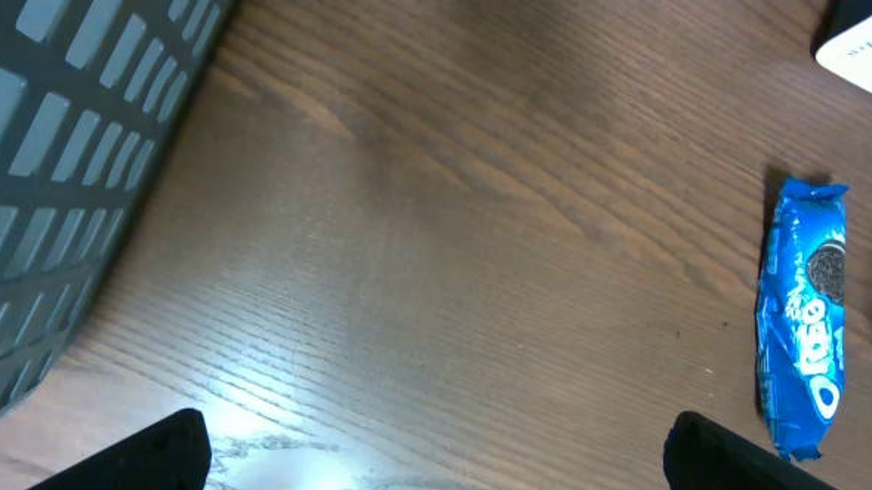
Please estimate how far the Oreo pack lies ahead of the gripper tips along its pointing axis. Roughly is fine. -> 219 mm
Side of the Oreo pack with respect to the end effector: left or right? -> Right
